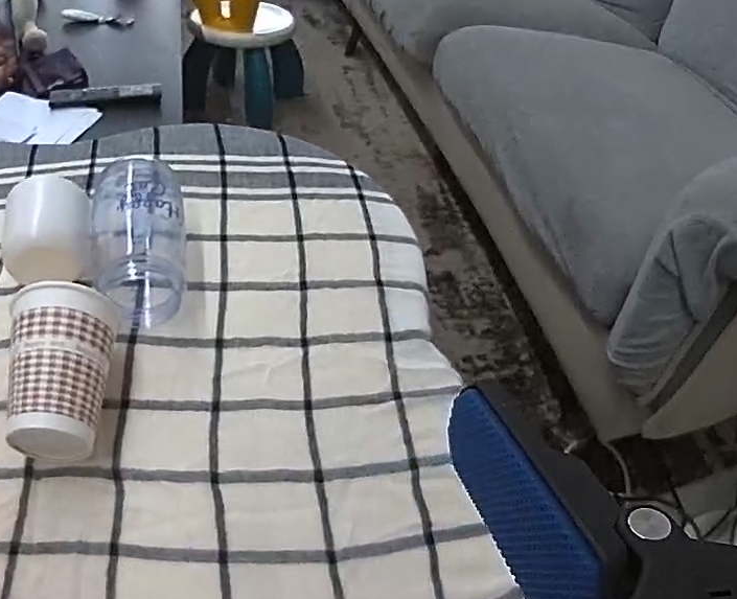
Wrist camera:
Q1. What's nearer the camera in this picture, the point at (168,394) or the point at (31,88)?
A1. point at (168,394)

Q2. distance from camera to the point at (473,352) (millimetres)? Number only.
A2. 1122

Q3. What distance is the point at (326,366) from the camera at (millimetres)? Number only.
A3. 433

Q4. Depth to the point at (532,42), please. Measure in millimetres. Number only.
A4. 1127

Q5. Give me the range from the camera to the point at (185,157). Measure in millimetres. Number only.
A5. 570

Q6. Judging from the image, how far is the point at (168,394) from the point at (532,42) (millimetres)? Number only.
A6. 1011

